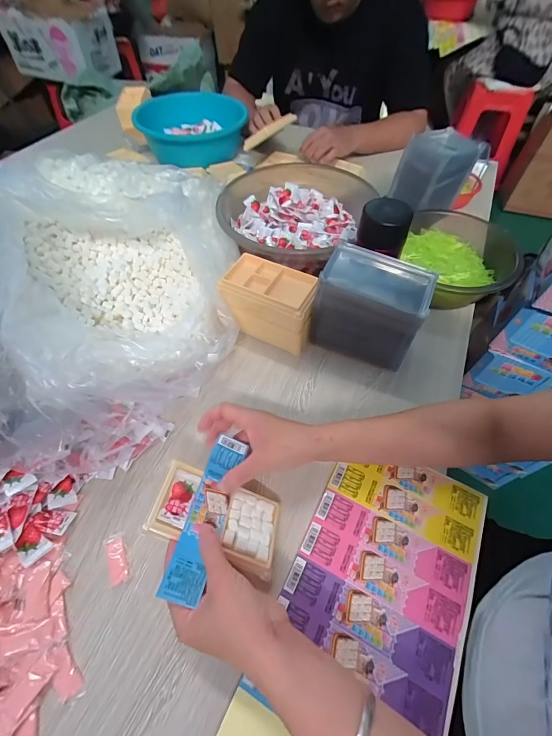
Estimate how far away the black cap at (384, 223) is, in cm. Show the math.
Edge pixels: (392, 198), (375, 252)
Actual size ~ 7.8 cm
Size in the image = sqrt((392 - 375)**2 + (252 - 198)**2) = 57 px
Focal length ~ 330 px
Distance = focal length * actual size / size in the image = 330 * 7.8 / 57 = 45.2 cm
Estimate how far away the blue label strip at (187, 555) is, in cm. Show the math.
Edge pixels: (239, 440), (176, 604)
Actual size ~ 17.9 cm
Size in the image = sqrt((239 - 176)**2 + (604 - 440)**2) = 176 px
Distance = focal length * actual size / size in the image = 330 * 17.9 / 176 = 33.6 cm
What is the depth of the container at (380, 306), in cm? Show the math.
Edge pixels: (319, 276), (428, 314)
Actual size ~ 16.6 cm
Size in the image = sqrt((428 - 319)**2 + (314 - 276)**2) = 115 px
Distance = focal length * actual size / size in the image = 330 * 16.6 / 115 = 47.6 cm
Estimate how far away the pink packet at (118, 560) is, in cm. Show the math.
Edge pixels: (113, 535), (122, 583)
Actual size ~ 5.3 cm
Size in the image = sqrt((122 - 113)**2 + (583 - 535)**2) = 49 px
Distance = focal length * actual size / size in the image = 330 * 5.3 / 49 = 35.7 cm
